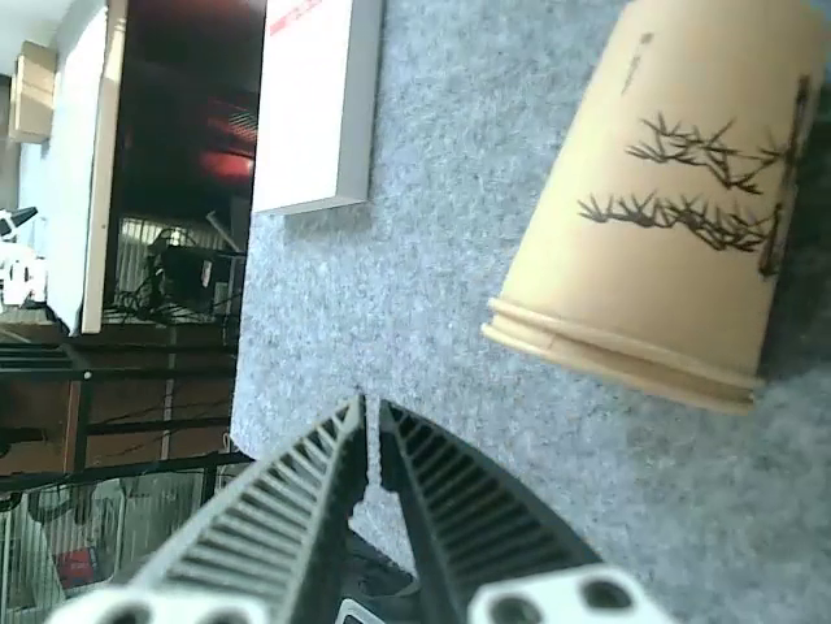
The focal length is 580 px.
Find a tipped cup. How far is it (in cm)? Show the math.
Location: (661, 247)
Endpoints: (562, 145), (791, 216)
Apparent span = √((791 − 562)² + (216 − 145)²) = 240 px
Actual span ≈ 5.3 cm
Distance from the camera = focal length × actual span / apparent span = 580 × 5.3 / 240 = 12.8 cm
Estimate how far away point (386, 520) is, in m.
0.294
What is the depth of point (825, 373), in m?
0.154
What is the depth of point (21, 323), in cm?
146.7
